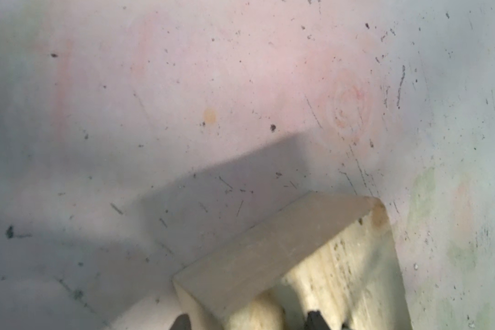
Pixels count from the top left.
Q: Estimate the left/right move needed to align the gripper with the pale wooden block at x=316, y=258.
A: Right 2.2 centimetres
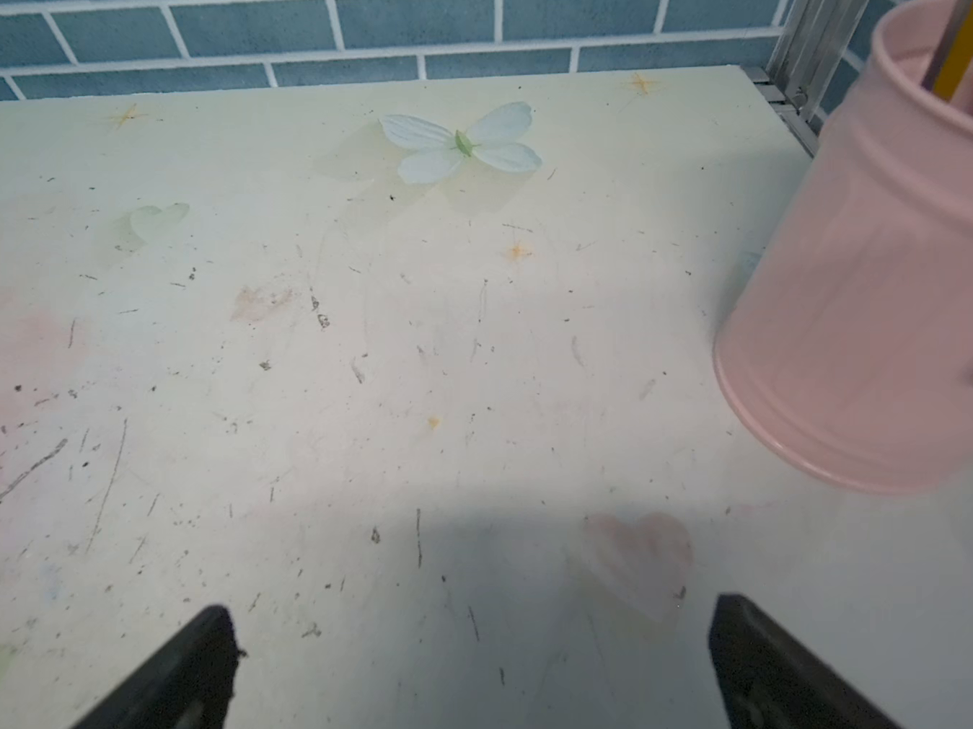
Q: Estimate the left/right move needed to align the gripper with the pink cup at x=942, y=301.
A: Right 11.7 centimetres
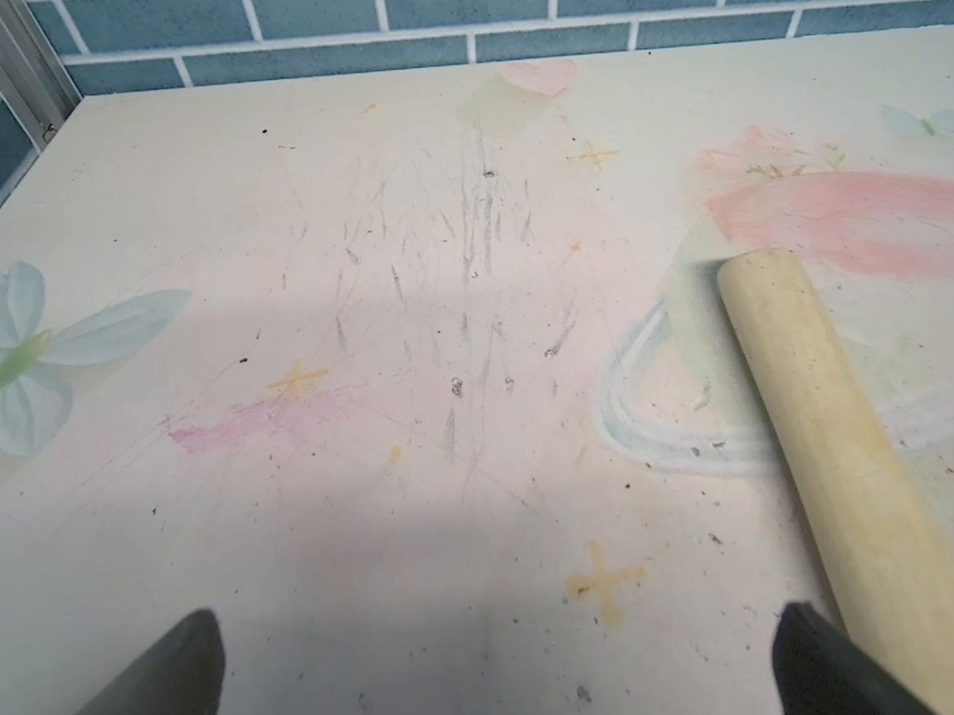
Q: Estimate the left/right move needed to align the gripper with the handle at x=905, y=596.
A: Right 10.9 centimetres
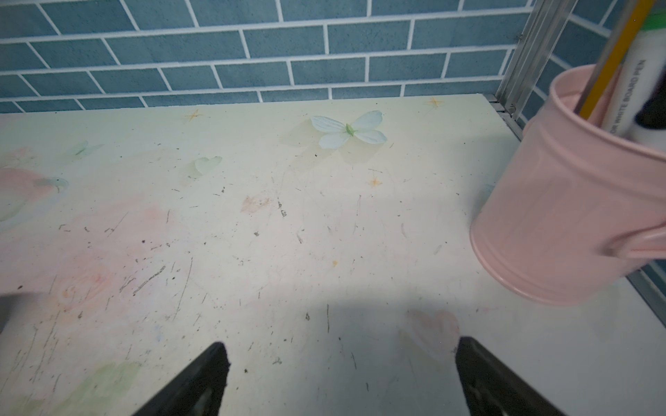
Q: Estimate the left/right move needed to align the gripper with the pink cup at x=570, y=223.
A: Right 12.6 centimetres
